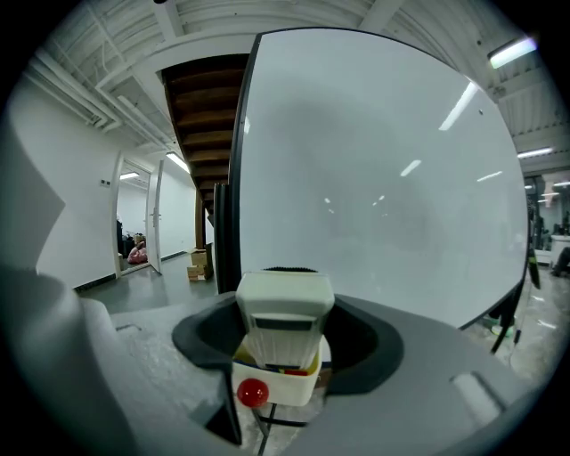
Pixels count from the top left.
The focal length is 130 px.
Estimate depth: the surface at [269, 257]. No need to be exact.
18 cm
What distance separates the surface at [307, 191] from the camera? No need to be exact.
18 cm
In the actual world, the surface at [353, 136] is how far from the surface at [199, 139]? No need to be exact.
206 cm
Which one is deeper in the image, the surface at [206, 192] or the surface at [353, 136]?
the surface at [206, 192]
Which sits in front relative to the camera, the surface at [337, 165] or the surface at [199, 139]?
the surface at [337, 165]
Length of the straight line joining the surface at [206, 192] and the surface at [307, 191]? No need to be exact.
269 cm
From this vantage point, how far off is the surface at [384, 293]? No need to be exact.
16 cm
